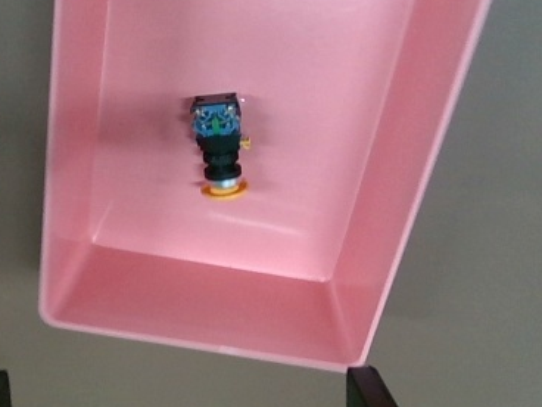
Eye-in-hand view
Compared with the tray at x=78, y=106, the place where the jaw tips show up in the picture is lower.
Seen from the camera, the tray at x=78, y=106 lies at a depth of 40.0 cm.
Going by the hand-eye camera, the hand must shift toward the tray up.
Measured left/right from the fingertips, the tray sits 8.4 cm to the left.
